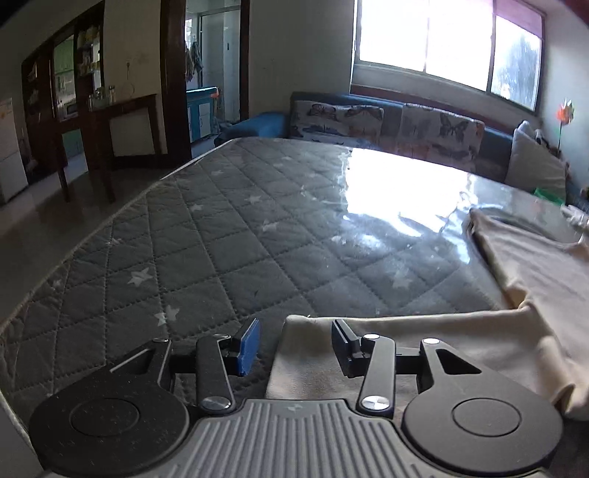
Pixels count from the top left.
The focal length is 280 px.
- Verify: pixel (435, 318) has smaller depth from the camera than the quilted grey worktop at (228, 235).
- Yes.
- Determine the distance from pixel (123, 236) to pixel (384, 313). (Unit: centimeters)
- Roughly 29.8 cm.
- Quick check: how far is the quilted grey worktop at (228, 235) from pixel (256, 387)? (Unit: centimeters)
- Roughly 17.9 cm.
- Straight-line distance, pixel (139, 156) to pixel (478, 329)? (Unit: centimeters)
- Roughly 307.6 cm.
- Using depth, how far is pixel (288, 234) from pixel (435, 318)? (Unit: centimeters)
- Roughly 17.2 cm.
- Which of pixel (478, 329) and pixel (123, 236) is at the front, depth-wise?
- Pixel (478, 329).
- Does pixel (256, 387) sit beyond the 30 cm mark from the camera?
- No.
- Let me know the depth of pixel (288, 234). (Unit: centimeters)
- Roughly 29.3 cm.
